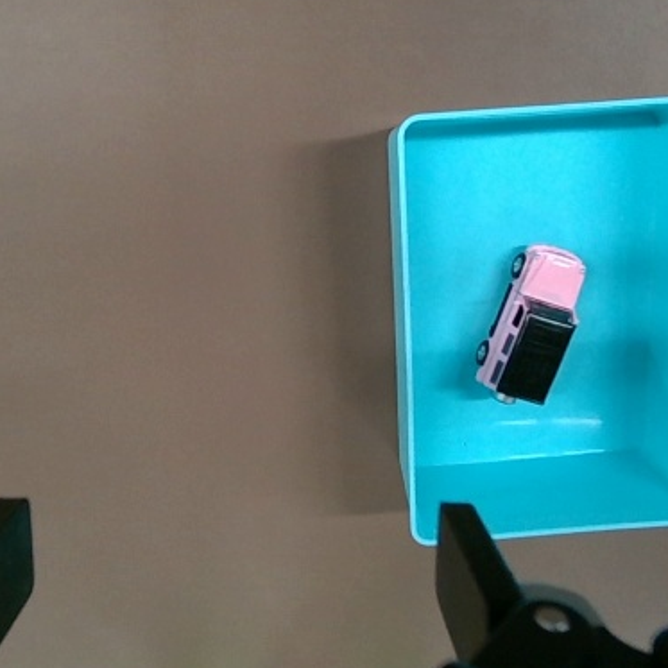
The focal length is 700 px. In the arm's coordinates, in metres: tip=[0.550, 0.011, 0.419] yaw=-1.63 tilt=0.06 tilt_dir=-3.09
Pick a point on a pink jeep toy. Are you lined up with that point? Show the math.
Pink jeep toy: pixel (520, 357)
Spot straight below the gripper: (265, 250)
Gap right in the image ≈ 0.199 m
Gap up in the image ≈ -0.079 m
Image right, in the arm's axes = (cos(yaw), sin(yaw)) = (cos(-1.63), sin(-1.63)) = (-0.059, -0.998)
Image up, in the arm's axes = (-sin(yaw), cos(yaw)) = (0.998, -0.059)
Move = gap right × image right + gap up × image up = 0.199 × (-0.059, -0.998) + (-0.079) × (0.998, -0.059) = (-0.091, -0.194) m
Target = tip + move = (0.550, 0.011) + (-0.091, -0.194) = (0.459, -0.183) m
Distance to move = √((-0.091)² + (-0.194)²) = 0.214 m
Lined up (within 0.02 m)? 0.214 ≥ 0.02, so no
